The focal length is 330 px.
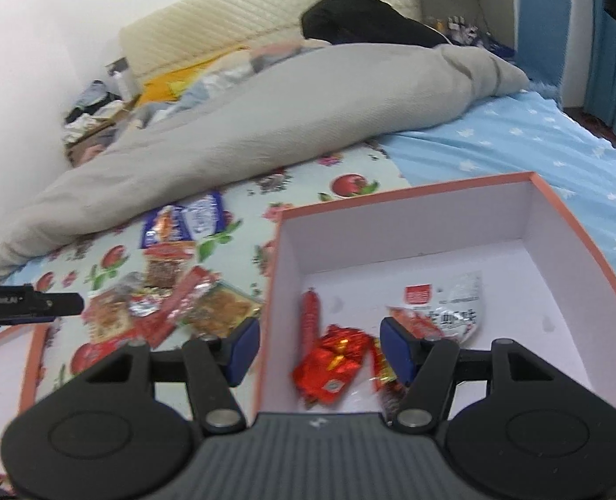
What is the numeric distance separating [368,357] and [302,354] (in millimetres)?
75

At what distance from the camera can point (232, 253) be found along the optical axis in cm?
53.0

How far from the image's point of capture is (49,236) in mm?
665

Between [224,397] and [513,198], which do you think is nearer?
[224,397]

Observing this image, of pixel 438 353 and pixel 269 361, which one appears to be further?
pixel 269 361

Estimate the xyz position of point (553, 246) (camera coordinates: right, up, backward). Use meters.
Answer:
(0.295, 0.003, -0.312)

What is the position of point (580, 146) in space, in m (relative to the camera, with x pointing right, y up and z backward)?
(0.618, 0.235, -0.522)

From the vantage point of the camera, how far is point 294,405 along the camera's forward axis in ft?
1.010

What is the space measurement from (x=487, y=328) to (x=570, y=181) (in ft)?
1.237

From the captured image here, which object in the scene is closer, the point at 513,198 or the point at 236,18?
the point at 513,198

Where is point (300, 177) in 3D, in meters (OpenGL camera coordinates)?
(-0.016, 0.144, -0.637)

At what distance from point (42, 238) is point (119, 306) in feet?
1.427

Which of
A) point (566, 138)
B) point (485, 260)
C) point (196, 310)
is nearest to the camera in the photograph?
point (485, 260)

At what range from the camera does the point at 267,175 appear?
67.1 centimetres

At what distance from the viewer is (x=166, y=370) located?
0.082 meters

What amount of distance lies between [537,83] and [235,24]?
1643mm

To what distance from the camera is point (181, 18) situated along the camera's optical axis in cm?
144.2

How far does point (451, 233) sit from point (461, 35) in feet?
6.050

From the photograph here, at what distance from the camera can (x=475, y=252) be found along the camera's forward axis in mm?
410

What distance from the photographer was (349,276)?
44.0 centimetres

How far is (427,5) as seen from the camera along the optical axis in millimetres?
1466

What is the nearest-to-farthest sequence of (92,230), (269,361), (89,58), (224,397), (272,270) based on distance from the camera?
(224,397), (269,361), (272,270), (92,230), (89,58)

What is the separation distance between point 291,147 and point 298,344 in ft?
1.408
